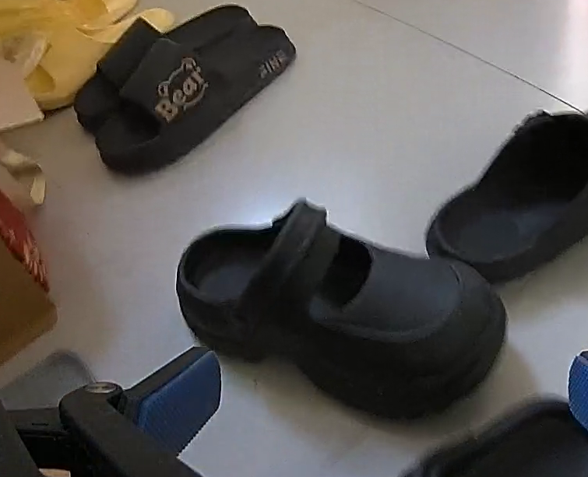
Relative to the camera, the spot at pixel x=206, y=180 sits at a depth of 605 mm.
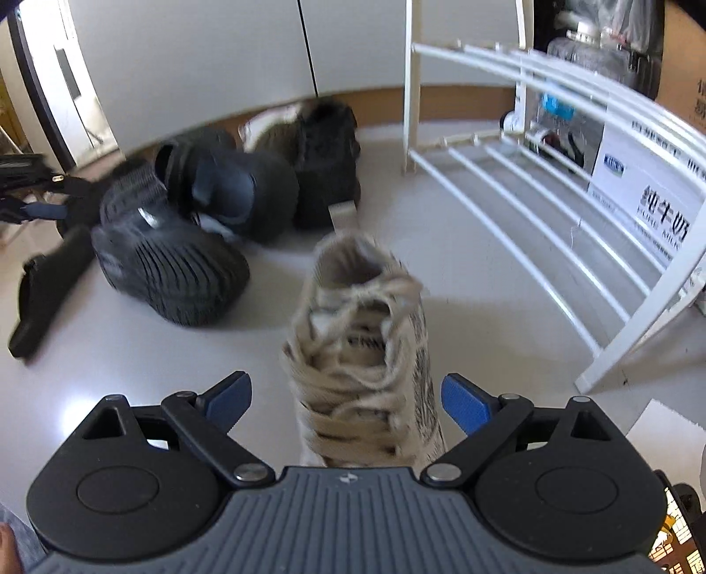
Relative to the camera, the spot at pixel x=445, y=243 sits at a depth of 374 mm.
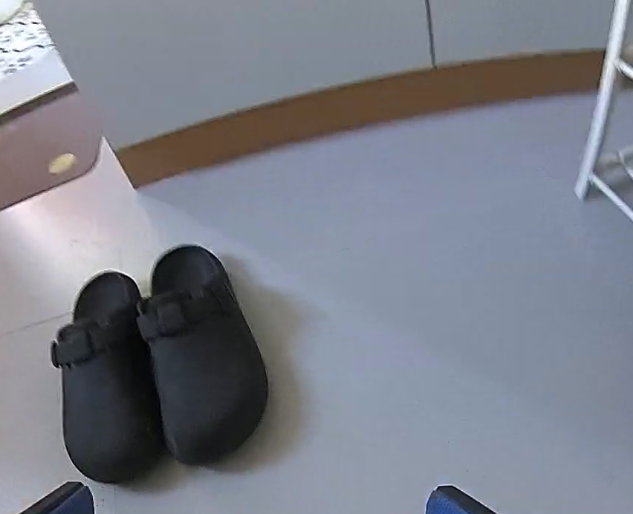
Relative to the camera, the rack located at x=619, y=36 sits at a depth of 516 mm.
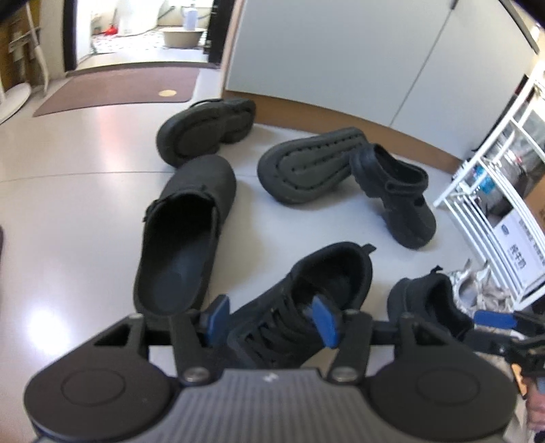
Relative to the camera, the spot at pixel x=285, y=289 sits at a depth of 252 mm.
